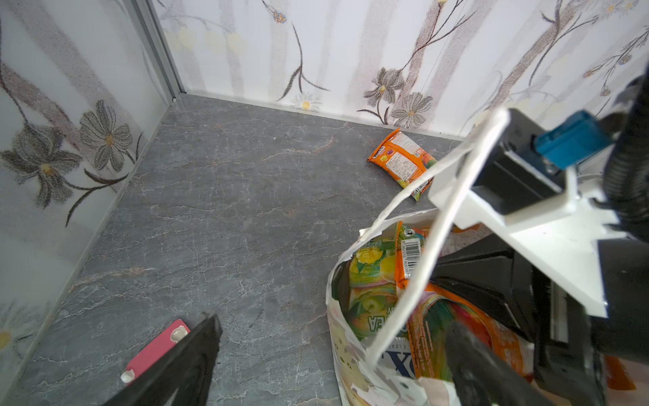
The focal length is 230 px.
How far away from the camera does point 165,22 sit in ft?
1.47

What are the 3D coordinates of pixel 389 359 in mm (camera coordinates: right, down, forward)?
(46, 120, 182)

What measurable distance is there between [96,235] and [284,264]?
0.29 m

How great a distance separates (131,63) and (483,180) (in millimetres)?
599

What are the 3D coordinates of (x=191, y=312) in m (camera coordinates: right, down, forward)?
(-0.198, 0.148, 0.319)

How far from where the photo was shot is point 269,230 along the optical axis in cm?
40.0

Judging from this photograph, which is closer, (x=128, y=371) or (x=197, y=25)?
(x=128, y=371)

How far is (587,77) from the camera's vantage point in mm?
556

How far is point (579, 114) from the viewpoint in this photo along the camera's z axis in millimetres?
85

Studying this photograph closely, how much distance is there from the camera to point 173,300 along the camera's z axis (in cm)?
32.2

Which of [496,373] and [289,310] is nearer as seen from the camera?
[496,373]

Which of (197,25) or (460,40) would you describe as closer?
(197,25)

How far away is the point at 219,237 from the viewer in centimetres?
37.8

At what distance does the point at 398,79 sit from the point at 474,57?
16.8 cm

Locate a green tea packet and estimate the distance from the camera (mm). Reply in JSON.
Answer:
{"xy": [372, 281], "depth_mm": 222}

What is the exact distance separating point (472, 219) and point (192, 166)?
1.552 ft

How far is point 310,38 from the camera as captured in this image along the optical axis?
1.574 feet

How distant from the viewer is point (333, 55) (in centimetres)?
50.8
